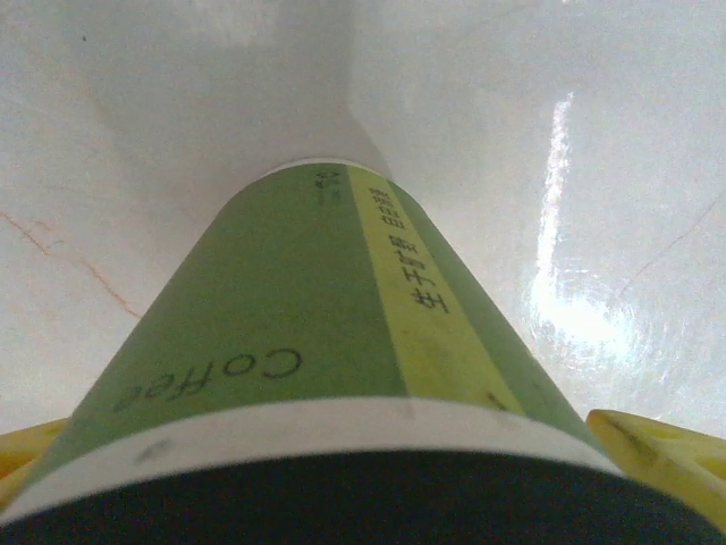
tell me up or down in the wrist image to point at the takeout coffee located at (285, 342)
up
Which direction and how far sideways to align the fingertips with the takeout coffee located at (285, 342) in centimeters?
1.0 left
